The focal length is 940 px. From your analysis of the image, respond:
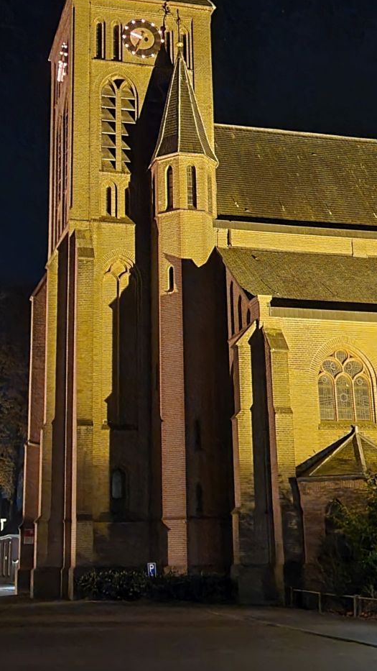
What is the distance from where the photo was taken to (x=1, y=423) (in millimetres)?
45929

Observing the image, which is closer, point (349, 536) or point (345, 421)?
point (349, 536)

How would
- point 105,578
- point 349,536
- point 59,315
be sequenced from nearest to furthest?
point 349,536 → point 105,578 → point 59,315

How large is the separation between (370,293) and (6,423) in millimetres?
20788

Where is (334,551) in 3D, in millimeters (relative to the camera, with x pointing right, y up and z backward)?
(3846, -5623, -25345)

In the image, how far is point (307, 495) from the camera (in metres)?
27.3

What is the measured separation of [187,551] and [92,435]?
5117 mm

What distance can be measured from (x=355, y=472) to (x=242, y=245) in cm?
1114

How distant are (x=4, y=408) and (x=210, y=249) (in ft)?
53.8

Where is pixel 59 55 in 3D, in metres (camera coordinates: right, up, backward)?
(-5.57, 12.09, -39.98)

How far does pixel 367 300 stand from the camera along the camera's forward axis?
105 ft

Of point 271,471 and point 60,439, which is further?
point 60,439

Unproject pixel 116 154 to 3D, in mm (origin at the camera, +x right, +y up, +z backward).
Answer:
(-2748, 6924, -35626)

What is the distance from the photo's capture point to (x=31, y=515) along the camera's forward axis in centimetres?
3666

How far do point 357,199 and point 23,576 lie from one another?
19522mm

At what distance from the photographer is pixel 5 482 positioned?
4502 cm

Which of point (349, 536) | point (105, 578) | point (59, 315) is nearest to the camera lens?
point (349, 536)

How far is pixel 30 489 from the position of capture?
121 ft

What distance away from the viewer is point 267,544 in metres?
28.2

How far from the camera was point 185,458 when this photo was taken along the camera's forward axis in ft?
102

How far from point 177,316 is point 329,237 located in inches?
300

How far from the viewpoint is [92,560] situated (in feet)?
102

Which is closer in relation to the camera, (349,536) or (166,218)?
(349,536)
